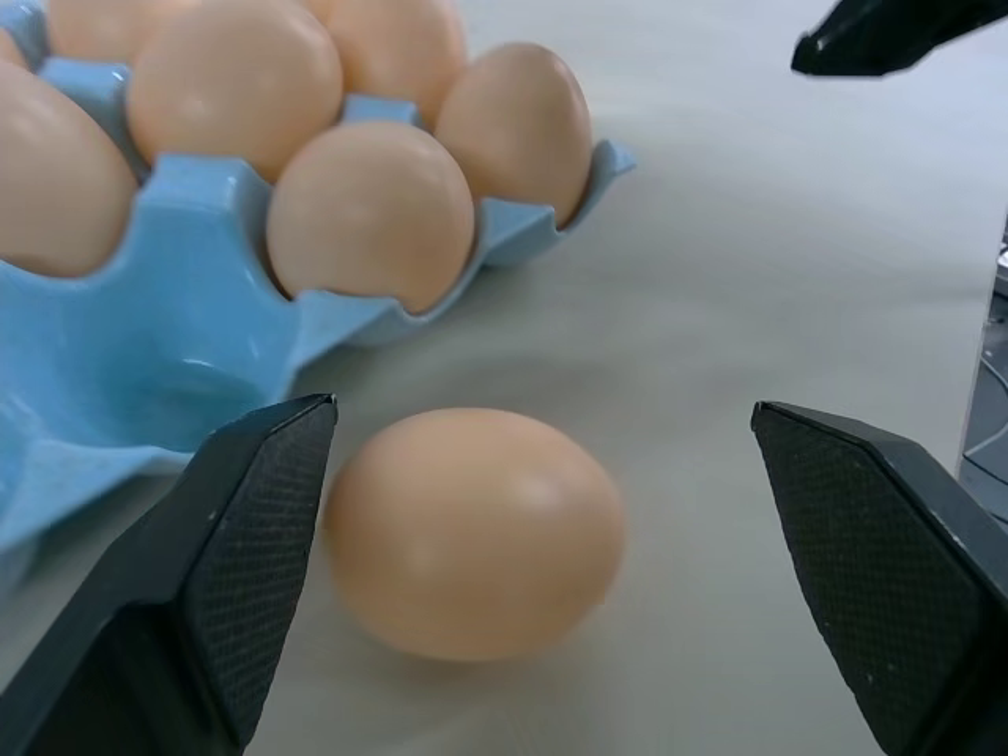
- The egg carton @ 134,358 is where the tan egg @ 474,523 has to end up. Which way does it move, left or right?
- Left
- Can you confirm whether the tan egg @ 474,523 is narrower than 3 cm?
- No
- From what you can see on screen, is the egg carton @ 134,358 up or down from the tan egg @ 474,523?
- Up
